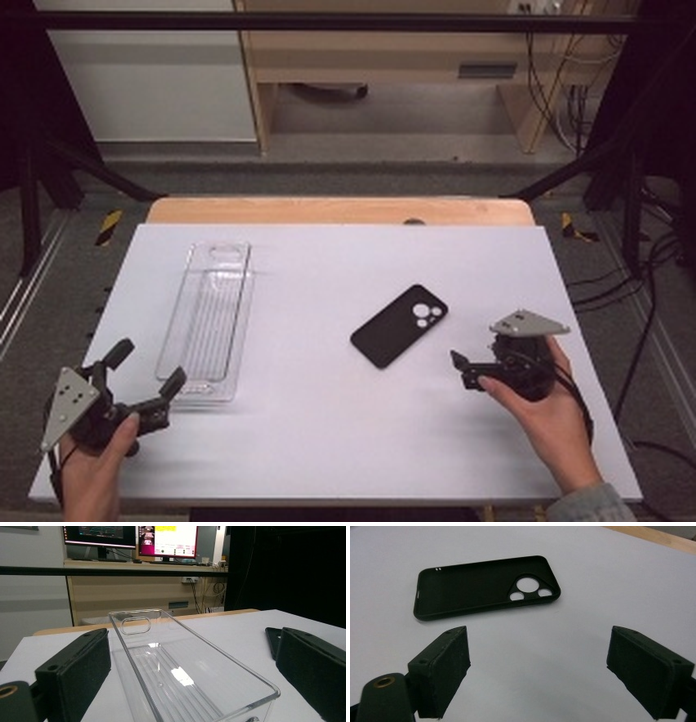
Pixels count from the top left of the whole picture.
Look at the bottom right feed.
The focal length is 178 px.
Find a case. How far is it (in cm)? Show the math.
Position in the image: (484, 587)
Opposite edges: (415, 595), (554, 576)
Size in pixels = √((554 - 415)² + (595 - 576)²) = 140 px
True size ≈ 17.3 cm
Distance = focal length × true size / size in pixels = 178 × 17.3 / 140 = 22.0 cm
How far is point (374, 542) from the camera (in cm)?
26.1
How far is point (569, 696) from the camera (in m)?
0.16
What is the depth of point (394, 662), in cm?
16.7
